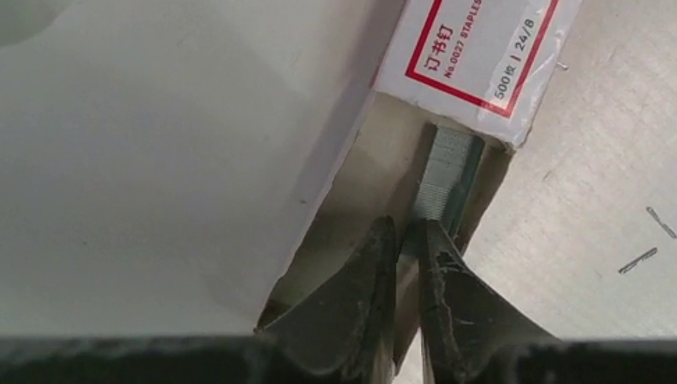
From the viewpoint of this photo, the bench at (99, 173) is 153mm away.
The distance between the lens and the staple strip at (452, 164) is 146mm.
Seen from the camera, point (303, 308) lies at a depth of 92mm.
